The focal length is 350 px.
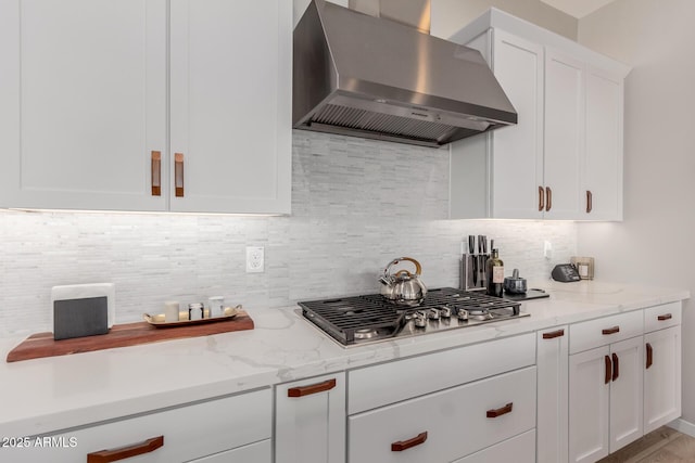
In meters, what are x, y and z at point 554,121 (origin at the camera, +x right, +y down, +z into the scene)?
(1.20, -0.64, 2.01)

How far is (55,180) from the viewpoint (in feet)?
3.37

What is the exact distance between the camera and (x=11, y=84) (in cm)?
97

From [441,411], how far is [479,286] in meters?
1.06

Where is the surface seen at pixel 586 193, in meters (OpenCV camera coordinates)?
(1.51, -0.24, 2.18)

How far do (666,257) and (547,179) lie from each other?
3.41 ft

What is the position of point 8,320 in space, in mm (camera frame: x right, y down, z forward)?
(-1180, 310, 1201)

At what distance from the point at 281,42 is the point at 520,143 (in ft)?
4.40

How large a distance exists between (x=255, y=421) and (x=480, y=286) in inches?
63.5

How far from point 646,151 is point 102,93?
120 inches

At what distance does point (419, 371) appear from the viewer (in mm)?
1187

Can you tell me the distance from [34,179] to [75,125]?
0.20 meters

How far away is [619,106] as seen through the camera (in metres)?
2.35

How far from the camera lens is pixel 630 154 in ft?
7.89

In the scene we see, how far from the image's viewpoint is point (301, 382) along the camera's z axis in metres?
1.00

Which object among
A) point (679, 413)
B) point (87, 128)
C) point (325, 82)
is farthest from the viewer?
point (679, 413)

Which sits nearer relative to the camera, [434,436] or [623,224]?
[434,436]

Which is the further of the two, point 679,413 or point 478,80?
point 679,413

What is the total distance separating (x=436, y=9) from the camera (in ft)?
6.82

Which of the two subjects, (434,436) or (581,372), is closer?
(434,436)

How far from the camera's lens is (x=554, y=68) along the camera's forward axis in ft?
6.56

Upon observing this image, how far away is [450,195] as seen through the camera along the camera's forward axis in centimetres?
209

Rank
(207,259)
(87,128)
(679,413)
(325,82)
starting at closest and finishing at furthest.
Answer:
(87,128) → (325,82) → (207,259) → (679,413)
